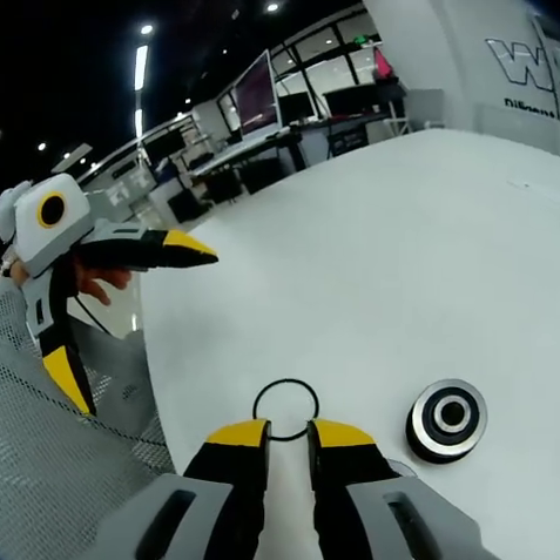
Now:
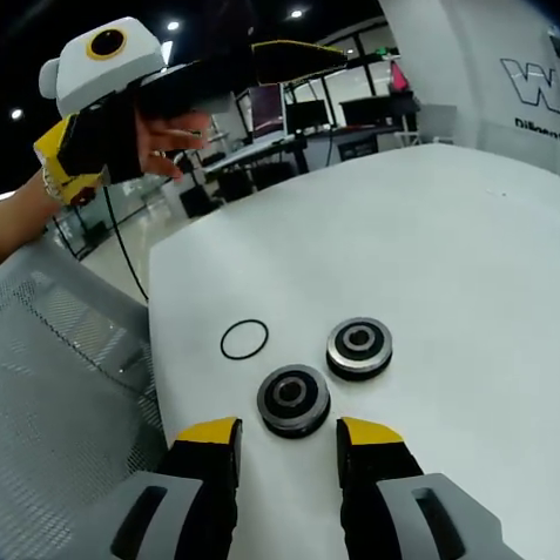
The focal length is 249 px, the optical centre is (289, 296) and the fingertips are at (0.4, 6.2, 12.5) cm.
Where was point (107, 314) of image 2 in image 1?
[89, 365]
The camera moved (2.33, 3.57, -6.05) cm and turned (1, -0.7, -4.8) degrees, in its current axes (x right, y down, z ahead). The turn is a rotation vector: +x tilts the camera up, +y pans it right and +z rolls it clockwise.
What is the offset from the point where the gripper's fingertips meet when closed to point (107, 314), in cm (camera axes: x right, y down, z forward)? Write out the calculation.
Same point in image 1: (89, 365)
Lens distortion: too large to triangulate
Depth ~ 24.2 cm
Right of the camera ~ -22.0 cm
Down from the camera ~ 2.1 cm
From the fingertips = (right, down, depth) - fingertips = (-22.0, 2.1, 24.2) - (0.4, 6.2, 12.5) = (-22.4, -4.1, 11.7) cm
If I closed now, would that point be between the fingertips? no
